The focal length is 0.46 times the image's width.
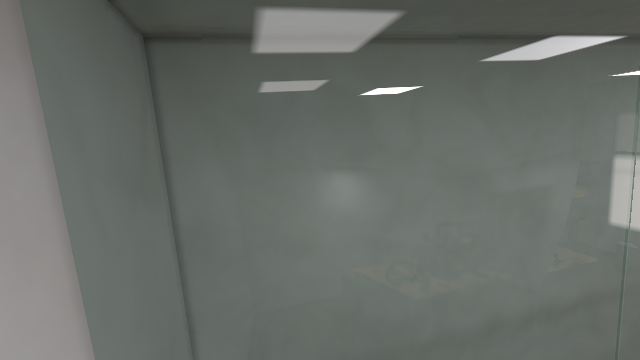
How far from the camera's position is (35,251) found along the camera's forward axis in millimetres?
477

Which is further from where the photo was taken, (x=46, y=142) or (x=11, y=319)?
(x=46, y=142)

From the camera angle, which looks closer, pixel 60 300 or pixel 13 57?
pixel 13 57

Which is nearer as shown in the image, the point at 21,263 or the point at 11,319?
the point at 11,319

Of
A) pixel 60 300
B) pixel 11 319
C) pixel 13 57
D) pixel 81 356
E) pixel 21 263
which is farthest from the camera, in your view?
pixel 81 356

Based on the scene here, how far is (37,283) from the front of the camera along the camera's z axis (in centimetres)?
47.3

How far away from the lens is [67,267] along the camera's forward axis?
553 mm

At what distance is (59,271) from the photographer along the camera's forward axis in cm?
52.9

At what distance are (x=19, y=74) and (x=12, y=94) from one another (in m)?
0.04

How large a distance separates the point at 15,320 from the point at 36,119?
1.053ft

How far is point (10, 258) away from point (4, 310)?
69 mm

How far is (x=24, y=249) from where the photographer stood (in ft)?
1.49

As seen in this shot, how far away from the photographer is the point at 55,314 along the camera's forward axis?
506 millimetres

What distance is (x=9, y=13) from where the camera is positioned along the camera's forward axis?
0.48 m

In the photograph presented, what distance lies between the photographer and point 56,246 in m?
0.53

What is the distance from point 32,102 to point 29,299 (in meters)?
0.32

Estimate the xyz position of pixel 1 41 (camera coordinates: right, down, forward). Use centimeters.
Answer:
(-48.5, -21.1, 45.5)

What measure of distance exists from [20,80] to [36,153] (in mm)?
119

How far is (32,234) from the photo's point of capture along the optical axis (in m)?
0.47

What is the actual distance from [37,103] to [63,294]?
33.9cm

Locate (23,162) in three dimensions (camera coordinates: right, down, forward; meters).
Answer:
(-0.468, -0.028, 0.472)

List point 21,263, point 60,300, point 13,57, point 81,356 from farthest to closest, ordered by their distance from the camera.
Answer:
point 81,356 > point 60,300 > point 13,57 > point 21,263

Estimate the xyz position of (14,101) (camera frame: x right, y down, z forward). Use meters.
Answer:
(-0.478, -0.123, 0.468)
